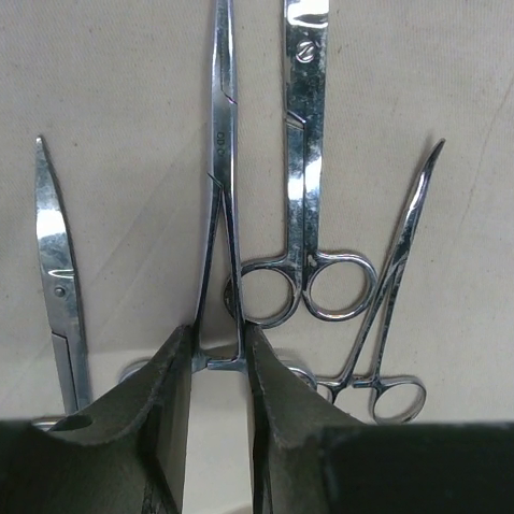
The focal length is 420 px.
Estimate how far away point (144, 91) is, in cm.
10.8
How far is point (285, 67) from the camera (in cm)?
10.9
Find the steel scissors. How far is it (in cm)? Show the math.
Position in the image: (57, 258)
Edges: (41, 277), (76, 271)
Apparent size = sqrt((76 - 41)^2 + (277 - 271)^2) = 36 px
Actual size: about 1.1 cm
Depth = focal length * actual size / apparent size = 420 * 1.1 / 36 = 12.8 cm
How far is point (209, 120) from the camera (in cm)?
11.4
